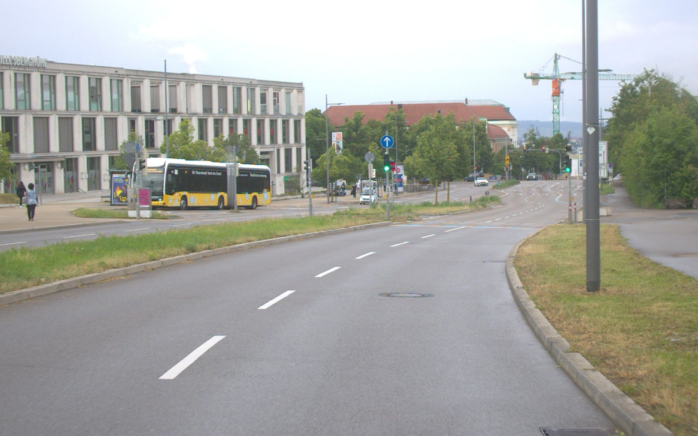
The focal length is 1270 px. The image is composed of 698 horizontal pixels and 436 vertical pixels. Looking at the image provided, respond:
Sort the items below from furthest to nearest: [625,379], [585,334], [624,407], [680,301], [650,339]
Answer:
[680,301] → [585,334] → [650,339] → [625,379] → [624,407]

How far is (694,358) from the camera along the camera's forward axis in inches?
431

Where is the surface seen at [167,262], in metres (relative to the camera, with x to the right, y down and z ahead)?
(-3.47, 0.84, 24.24)

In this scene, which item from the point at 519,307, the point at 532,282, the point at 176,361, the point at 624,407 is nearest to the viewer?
the point at 624,407

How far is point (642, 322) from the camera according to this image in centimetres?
1352

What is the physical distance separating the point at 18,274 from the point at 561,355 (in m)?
10.1

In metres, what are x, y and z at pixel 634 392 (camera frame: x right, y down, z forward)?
(2.08, 1.26, 9.28)

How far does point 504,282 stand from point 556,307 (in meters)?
5.86

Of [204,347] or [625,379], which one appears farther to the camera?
[204,347]

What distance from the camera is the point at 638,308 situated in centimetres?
1519

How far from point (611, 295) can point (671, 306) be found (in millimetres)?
1555

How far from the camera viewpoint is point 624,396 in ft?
29.9

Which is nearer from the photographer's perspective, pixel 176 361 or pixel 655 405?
pixel 655 405

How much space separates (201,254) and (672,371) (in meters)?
18.0

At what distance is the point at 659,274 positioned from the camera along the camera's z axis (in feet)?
68.7

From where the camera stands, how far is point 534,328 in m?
14.5

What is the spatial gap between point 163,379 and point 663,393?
401 cm

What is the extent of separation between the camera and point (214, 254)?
91.1 feet

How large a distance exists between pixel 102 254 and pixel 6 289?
8.51 m

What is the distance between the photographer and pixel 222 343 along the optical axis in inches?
503

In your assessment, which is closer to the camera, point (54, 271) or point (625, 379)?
point (625, 379)

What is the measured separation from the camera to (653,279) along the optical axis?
20.0m

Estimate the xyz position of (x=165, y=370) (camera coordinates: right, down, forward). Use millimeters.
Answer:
(-1583, 1306, 10983)
